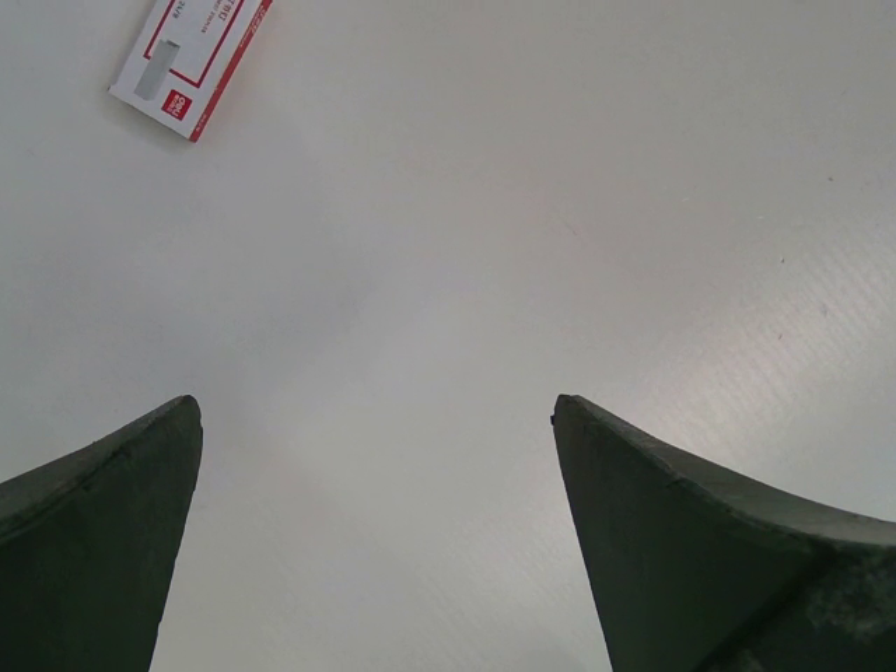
Looking at this frame, how far are the fingertips from the small red-and-white box at (196, 34)? Give it in mm. Just the number.
=> 191
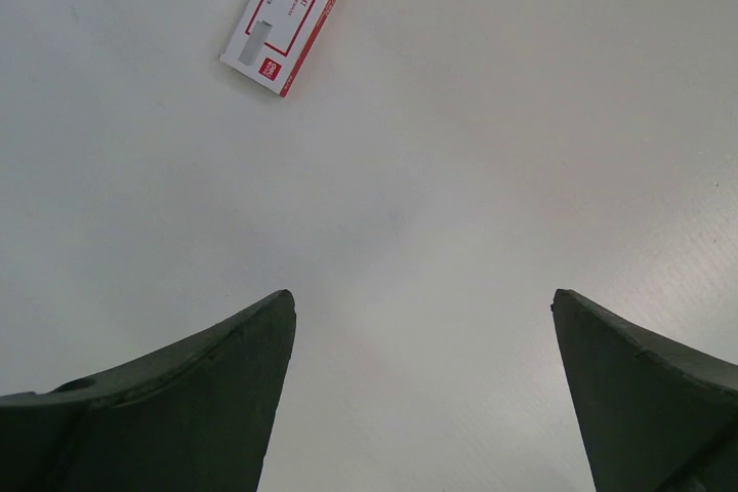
Looking at this frame, how far are the fingertips from the small red-and-white box at (280, 26)? Give it in mm. Just the number.
=> 190
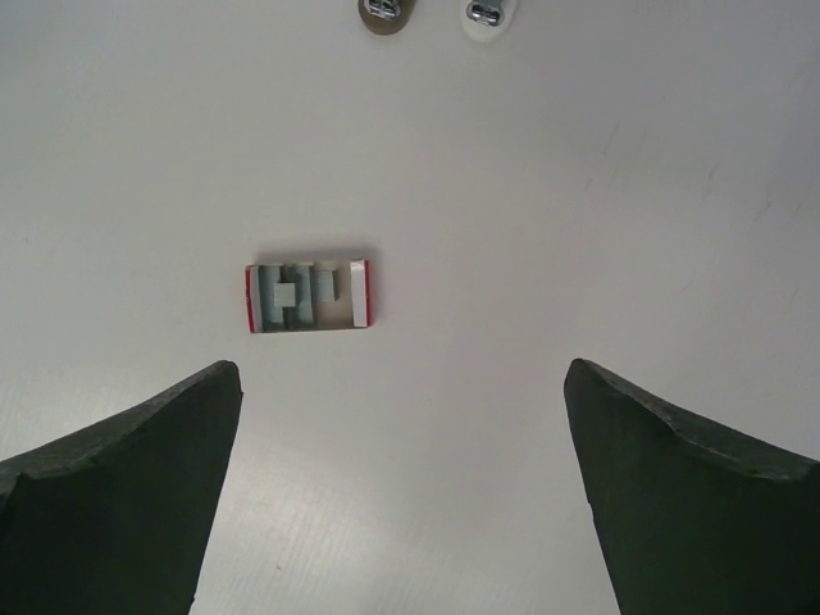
Looking at this frame, how far are the fingertips from the small red-and-white box at (306, 295)? Give it in mm. Just the number.
=> 166
